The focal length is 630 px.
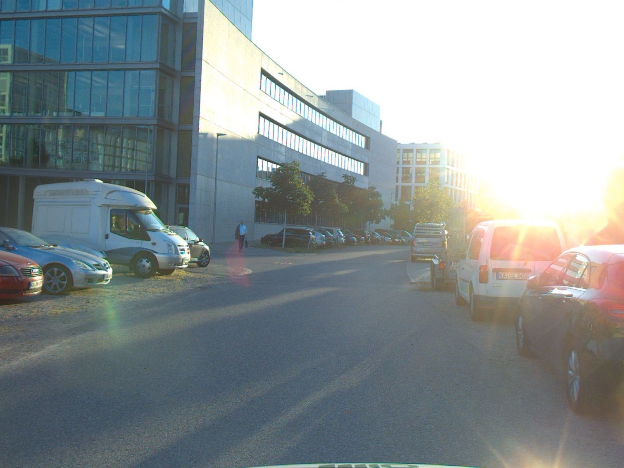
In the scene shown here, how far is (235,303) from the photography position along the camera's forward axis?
13.8 meters

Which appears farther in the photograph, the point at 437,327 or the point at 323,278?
the point at 323,278

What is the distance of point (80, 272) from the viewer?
13.7 meters

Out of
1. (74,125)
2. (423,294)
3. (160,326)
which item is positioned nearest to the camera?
(160,326)

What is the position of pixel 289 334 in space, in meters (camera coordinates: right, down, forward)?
(-0.34, 1.46, 9.64)

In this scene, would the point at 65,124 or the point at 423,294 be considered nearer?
the point at 423,294

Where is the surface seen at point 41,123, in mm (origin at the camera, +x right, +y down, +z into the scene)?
(-18385, -7193, 43583)

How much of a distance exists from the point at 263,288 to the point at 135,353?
968cm

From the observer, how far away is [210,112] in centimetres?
4175

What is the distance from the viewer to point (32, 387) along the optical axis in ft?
20.7

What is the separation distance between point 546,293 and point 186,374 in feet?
14.0

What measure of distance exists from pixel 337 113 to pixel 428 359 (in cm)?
6850

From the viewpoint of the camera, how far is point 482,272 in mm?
10995

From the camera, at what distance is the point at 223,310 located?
1258 centimetres

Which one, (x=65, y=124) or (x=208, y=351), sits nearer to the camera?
(x=208, y=351)

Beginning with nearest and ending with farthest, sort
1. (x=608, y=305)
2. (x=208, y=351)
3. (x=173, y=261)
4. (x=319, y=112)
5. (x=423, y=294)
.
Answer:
(x=608, y=305) → (x=208, y=351) → (x=423, y=294) → (x=173, y=261) → (x=319, y=112)

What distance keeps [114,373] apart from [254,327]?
3.60m

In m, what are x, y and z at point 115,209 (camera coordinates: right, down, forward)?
(-5.79, -0.69, 18.75)

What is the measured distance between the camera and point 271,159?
5552cm

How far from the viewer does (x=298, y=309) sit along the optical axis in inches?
511

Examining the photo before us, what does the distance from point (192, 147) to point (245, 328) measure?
34350 mm

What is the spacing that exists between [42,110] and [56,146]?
2.67m

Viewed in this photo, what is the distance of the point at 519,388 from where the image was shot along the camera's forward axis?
6.44 m
